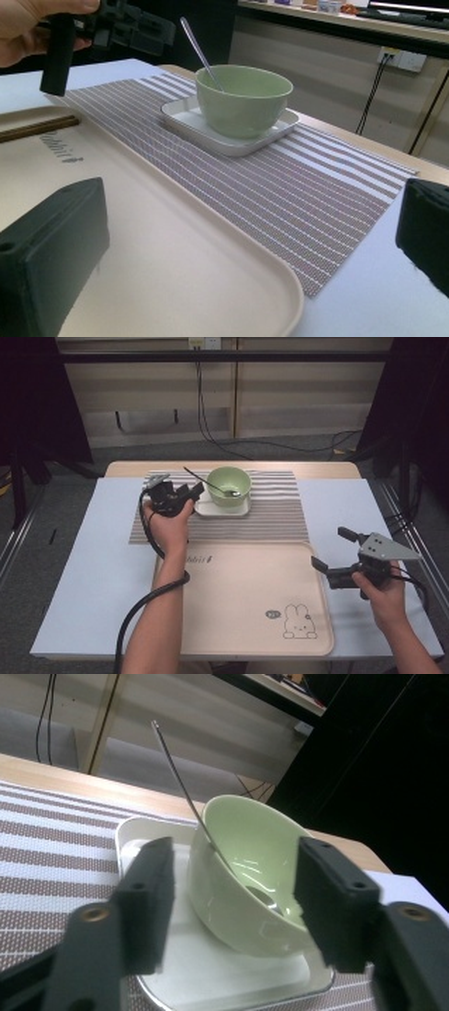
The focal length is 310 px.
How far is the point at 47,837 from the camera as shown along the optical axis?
0.200m

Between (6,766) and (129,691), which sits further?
(129,691)

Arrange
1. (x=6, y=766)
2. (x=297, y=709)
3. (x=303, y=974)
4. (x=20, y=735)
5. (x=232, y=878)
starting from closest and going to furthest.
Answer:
(x=232, y=878) < (x=303, y=974) < (x=6, y=766) < (x=297, y=709) < (x=20, y=735)

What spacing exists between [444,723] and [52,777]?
4.411ft

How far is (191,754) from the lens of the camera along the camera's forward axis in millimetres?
1548

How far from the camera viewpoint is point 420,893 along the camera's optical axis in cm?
47.5

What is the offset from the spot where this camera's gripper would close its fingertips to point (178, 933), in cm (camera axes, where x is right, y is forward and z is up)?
(-3.3, 8.2, -5.1)

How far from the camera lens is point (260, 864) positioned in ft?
0.843

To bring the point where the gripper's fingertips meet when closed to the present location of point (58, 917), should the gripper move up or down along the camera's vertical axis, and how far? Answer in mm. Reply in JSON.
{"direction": "down", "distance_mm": 35}

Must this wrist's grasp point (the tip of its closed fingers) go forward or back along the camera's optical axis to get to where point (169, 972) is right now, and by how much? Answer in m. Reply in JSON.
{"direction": "forward", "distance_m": 0.060}

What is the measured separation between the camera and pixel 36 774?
27.6 cm

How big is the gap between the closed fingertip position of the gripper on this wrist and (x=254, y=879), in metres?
0.149

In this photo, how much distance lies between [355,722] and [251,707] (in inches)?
19.56

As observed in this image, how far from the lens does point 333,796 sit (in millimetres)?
1399

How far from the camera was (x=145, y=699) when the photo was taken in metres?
1.264

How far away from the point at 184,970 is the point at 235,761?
5.247ft

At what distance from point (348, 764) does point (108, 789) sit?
121.3 cm

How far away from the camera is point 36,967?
0.060 metres

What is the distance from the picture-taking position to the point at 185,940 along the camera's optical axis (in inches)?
7.66

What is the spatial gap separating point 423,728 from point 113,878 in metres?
1.368

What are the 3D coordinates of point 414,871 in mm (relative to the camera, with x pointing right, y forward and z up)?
(725, 1201, -110)

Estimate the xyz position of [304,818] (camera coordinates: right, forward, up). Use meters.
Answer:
(0.378, 1.462, 0.116)

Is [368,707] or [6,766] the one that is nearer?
[6,766]

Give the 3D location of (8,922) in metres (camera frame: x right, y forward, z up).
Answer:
(-0.112, 0.150, -0.041)

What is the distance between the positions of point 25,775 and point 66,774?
0.040m

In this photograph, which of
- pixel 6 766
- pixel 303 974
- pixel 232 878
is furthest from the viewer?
pixel 6 766
